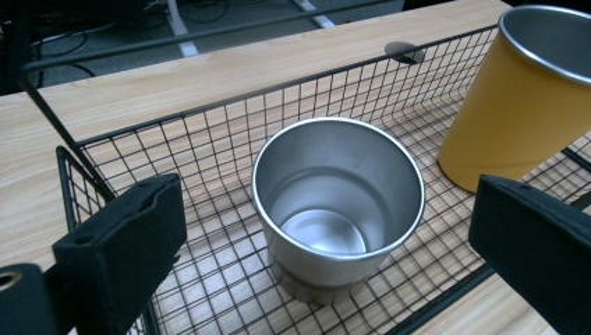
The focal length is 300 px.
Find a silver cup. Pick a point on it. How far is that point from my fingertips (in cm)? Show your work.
Where the fingertips would meet: pixel (321, 187), depth ≈ 11.4 cm
Silver cup: pixel (339, 189), depth ≈ 20.2 cm
Forward = object depth - fingertip depth = 20.2 - 11.4 = 8.8 cm
Right of the fingertips ≈ 2.0 cm
Down from the fingertips ≈ 0.7 cm
Distance = √(forward² + right² + down²) = √(8.8² + 2.0² + 0.7²) = 9.1 cm
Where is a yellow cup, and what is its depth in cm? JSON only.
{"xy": [524, 115], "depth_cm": 17.3}
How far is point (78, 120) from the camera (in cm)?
26.3
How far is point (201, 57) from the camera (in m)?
0.331
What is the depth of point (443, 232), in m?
0.219
